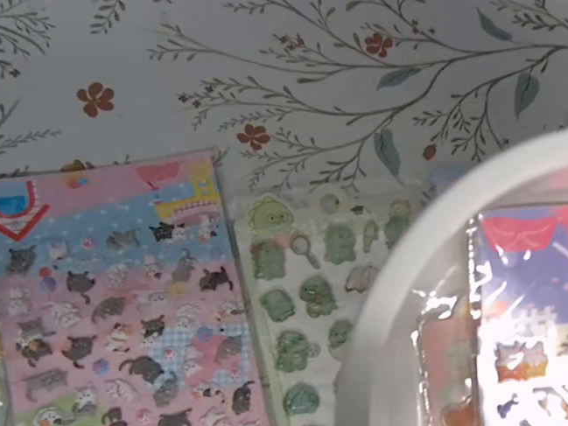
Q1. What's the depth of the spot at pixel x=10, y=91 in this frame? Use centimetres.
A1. 34.9 centimetres.

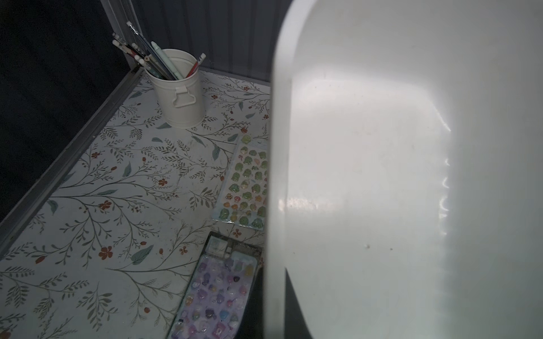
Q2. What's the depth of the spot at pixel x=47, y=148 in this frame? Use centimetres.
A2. 37.0 centimetres.

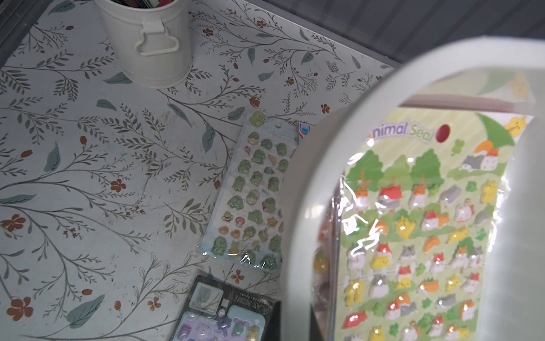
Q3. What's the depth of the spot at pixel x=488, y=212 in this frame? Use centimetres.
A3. 12.2 centimetres.

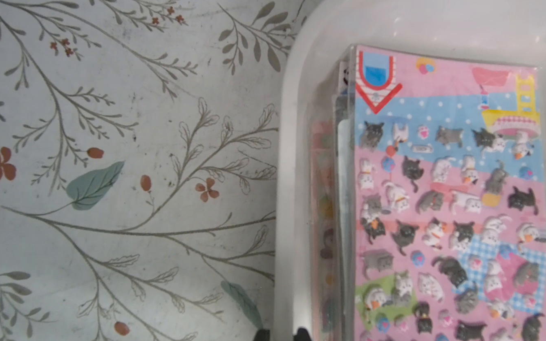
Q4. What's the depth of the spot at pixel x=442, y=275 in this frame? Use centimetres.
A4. 11.2 centimetres.

